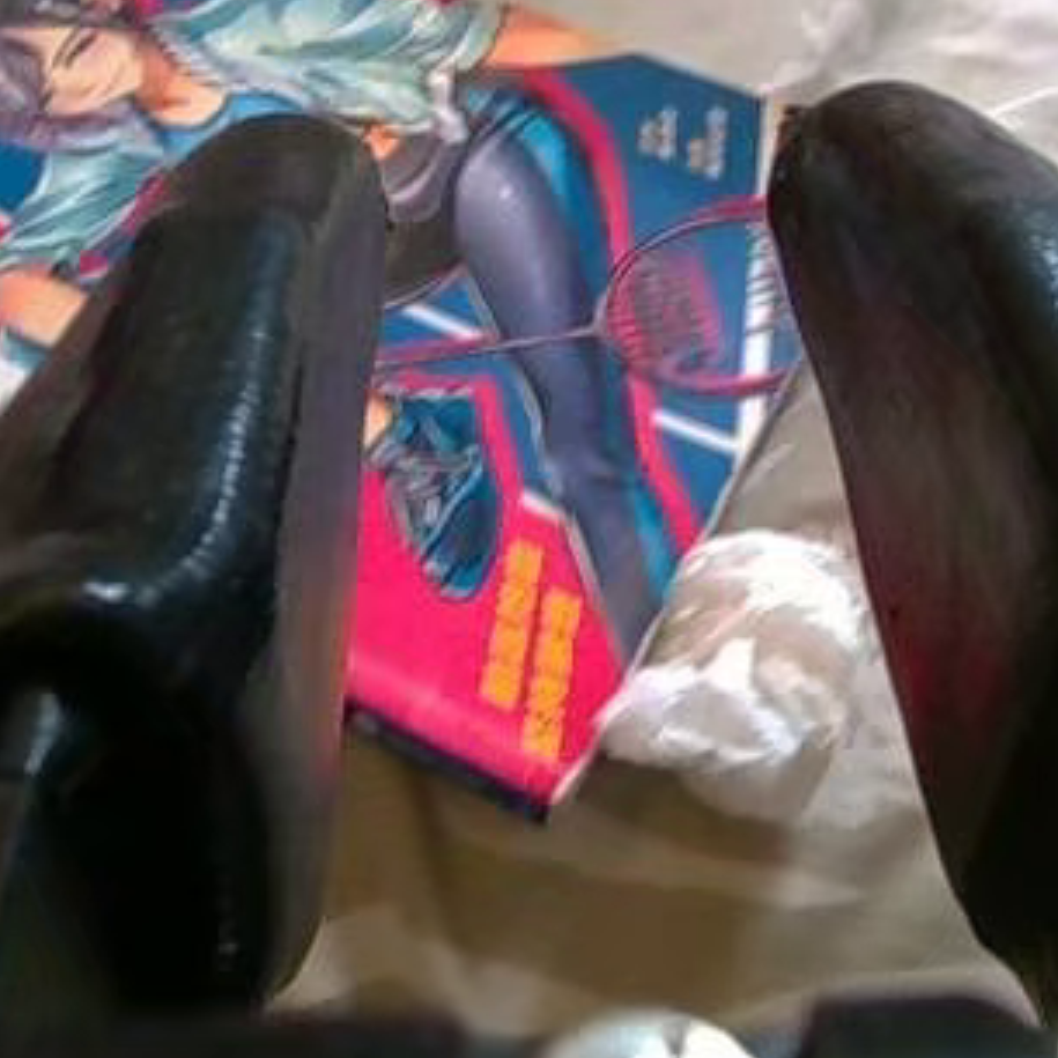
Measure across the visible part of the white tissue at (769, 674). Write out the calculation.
Actual size ≈ 3.5 cm
Opposite edges: (661, 620), (850, 715)
Apparent size = √((850 - 661)² + (715 - 620)²) = 212 px
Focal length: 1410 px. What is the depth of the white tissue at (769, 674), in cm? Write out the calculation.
Depth = focal length · actual size / apparent size = 1410 · 3.5 / 212 = 23.3 cm
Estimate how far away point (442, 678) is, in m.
0.228
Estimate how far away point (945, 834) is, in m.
0.082
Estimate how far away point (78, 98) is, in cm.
29.4
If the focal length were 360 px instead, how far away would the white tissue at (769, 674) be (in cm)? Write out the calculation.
Depth = focal length · actual size / apparent size = 360 · 3.5 / 212 = 5.9 cm
